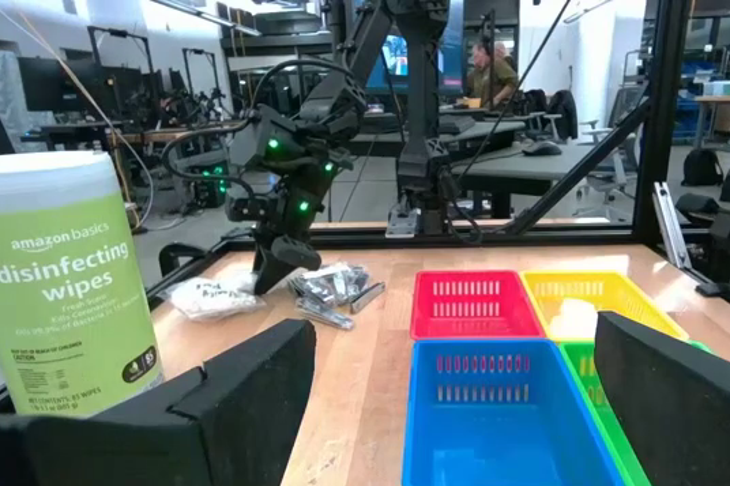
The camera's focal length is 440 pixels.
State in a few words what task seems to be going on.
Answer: Sorting items into coloured baskets
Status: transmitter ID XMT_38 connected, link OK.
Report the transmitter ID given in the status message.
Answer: XMT_38
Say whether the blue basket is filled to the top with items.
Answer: No, the blue basket is not filled to the top.
By how much, and which way, is the green canister located at [66, 279] off to the side of the gripper? Give it in cm. Use signs: + is left.
Answer: 26.8
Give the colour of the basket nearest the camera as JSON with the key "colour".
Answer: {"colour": "blue"}
